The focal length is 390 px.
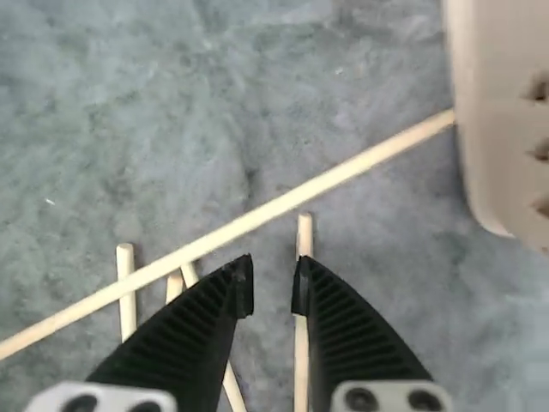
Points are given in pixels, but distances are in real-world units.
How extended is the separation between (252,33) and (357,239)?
0.262 ft

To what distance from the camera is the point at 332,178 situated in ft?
0.432

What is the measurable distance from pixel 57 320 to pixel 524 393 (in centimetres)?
20.9

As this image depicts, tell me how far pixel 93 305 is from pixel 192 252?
45mm

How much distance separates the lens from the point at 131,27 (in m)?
0.112

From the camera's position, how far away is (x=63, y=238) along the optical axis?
0.137m

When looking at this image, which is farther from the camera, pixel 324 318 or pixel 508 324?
pixel 508 324

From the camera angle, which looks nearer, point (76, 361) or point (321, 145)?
point (321, 145)

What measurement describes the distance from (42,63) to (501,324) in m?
0.195

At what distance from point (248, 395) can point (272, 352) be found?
0.026 m

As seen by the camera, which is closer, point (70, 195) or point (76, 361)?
point (70, 195)

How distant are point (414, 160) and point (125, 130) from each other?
96 millimetres

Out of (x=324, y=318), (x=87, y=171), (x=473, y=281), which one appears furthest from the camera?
(x=473, y=281)

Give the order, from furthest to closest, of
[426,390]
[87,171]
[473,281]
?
[473,281], [87,171], [426,390]

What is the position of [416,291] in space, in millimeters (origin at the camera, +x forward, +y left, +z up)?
(157, -54, -34)

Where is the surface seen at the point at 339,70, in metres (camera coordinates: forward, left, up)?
(0.121, -0.017, 0.042)

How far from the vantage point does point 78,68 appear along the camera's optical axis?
0.379 ft

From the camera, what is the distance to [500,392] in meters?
0.181

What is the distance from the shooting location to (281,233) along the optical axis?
0.468 feet

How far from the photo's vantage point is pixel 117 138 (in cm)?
12.4

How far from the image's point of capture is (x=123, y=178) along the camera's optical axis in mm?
130

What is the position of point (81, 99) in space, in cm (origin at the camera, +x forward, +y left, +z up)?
(11.9, 6.2, 3.3)

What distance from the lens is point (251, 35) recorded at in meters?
0.115
